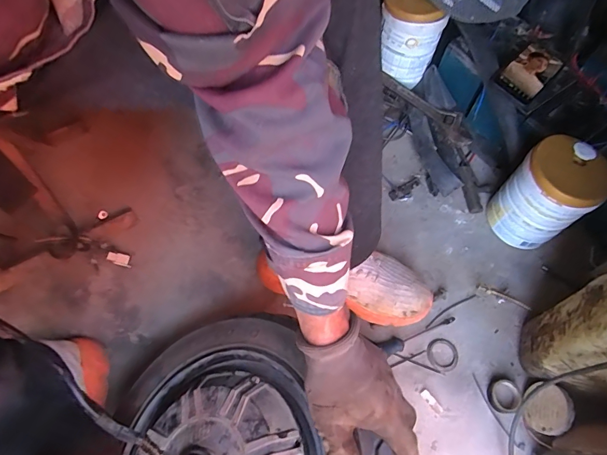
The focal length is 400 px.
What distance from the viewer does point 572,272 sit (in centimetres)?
66.9

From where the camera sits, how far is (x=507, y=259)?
2.262 ft

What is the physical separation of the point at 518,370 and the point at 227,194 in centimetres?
56.8

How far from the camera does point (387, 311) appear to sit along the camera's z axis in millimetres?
597

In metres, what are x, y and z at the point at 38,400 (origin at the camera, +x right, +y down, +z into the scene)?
(-0.252, 0.166, 0.404)

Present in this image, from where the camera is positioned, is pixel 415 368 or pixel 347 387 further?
pixel 415 368

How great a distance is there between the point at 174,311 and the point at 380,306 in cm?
32.1

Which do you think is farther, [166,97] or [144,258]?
[144,258]

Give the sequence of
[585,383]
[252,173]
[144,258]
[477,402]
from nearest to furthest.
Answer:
1. [252,173]
2. [585,383]
3. [477,402]
4. [144,258]

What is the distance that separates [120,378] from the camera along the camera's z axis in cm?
58.0

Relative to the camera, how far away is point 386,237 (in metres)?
0.718

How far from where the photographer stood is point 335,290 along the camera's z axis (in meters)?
0.348

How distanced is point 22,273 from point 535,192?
79.8cm

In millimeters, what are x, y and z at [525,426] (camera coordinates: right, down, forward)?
(325, 290, 566)

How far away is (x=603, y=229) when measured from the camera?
0.676m

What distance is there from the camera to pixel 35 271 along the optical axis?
0.662 meters

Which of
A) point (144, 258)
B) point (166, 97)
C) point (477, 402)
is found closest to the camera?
point (166, 97)

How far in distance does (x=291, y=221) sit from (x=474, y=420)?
45.8 cm

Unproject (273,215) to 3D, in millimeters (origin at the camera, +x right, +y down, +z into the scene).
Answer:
(-23, -10, 318)

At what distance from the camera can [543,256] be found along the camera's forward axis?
0.687 metres

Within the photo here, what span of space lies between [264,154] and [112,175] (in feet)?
1.792

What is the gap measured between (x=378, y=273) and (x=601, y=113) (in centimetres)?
51.5

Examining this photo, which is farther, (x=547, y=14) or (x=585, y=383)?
(x=547, y=14)
